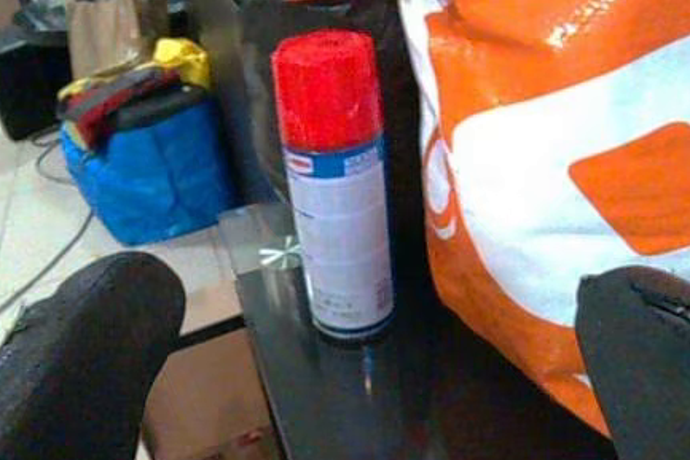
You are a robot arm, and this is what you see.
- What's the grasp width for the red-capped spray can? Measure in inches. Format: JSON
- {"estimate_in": 2.3}
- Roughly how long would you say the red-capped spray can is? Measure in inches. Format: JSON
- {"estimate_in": 7.8}
